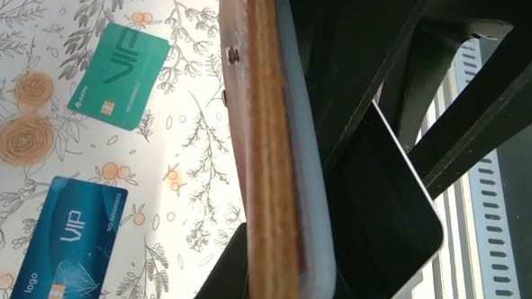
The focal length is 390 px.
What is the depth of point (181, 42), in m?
0.35
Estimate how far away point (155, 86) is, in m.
0.33
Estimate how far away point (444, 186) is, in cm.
9.6
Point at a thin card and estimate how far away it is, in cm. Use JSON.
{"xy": [60, 276], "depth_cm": 26.1}
